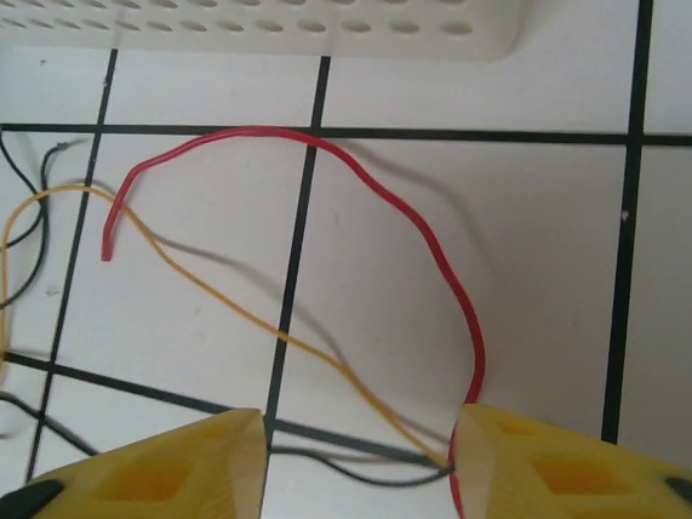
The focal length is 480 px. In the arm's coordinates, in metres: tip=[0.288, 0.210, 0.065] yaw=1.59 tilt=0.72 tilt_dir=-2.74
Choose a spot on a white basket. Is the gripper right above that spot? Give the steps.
White basket: at (376, 7)
Where the gripper would land: (418, 402)
Gap right in the image ≈ 0.002 m
Gap up in the image ≈ 0.106 m
Image right, in the arm's axes = (cos(yaw), sin(yaw)) = (cos(1.59), sin(1.59)) = (-0.019, 1.000)
Image up, in the arm's axes = (-sin(yaw), cos(yaw)) = (-1.000, -0.019)
Move = gap right × image right + gap up × image up = 0.002 × (-0.019, 1.000) + 0.106 × (-1.000, -0.019) = (-0.106, 0.000) m
Target = tip + move = (0.288, 0.210) + (-0.106, 0.000) = (0.182, 0.210) m
Distance to move = √((-0.106)² + 0.000²) = 0.106 m
Lined up (within 0.02 m)? 0.106 ≥ 0.02, so no
